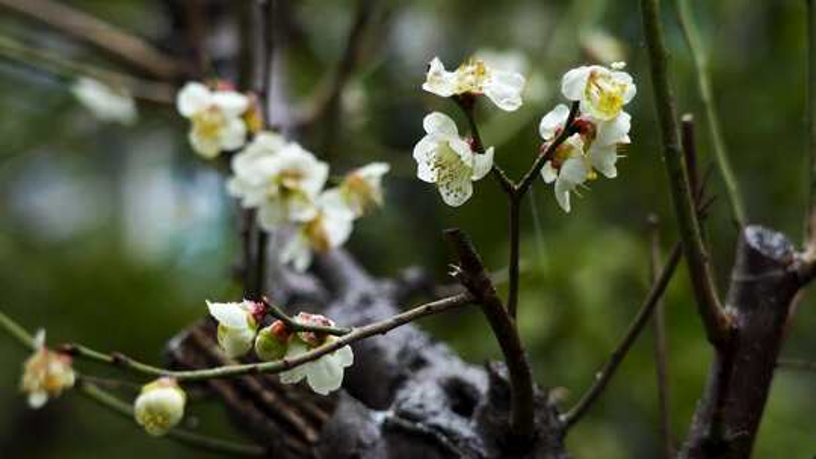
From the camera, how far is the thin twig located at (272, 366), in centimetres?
Around 48.1cm.
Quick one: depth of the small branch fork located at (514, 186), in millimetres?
It's about 500mm away.
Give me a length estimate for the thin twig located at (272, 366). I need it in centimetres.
Best guess, 13.3cm.
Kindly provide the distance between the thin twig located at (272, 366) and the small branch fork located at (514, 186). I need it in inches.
My estimate is 3.5in.
